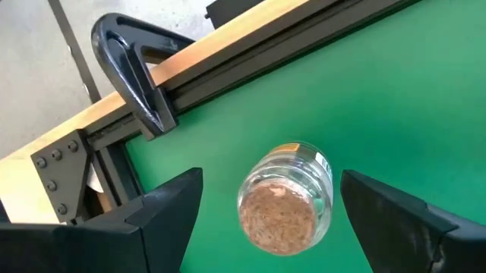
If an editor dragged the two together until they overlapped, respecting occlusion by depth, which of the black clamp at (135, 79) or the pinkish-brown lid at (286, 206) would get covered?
The black clamp.

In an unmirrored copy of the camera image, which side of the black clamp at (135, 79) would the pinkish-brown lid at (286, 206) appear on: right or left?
Right.

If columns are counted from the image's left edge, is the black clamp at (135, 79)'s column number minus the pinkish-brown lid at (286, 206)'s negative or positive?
Negative.

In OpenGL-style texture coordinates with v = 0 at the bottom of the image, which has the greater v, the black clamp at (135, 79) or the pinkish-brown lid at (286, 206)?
The black clamp.

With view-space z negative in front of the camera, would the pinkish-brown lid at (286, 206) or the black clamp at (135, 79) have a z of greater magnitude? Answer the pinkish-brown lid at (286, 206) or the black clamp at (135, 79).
The black clamp.

